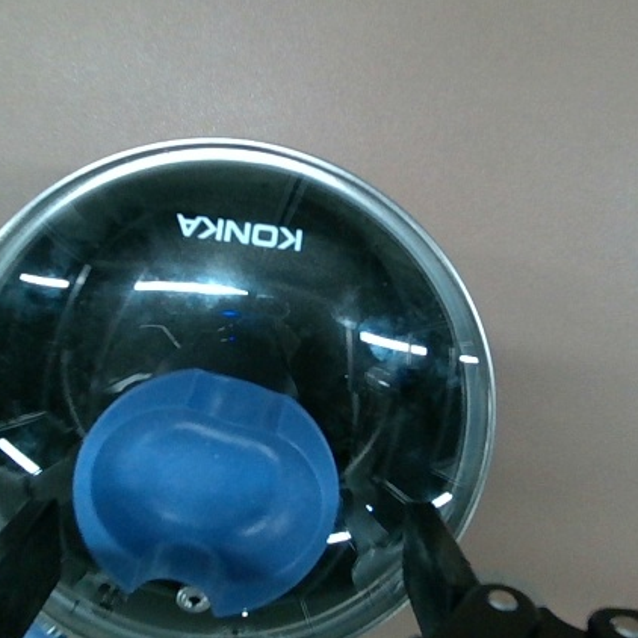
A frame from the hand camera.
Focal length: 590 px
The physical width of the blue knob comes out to 2.3 inches.
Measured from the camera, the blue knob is 5.0 inches away.
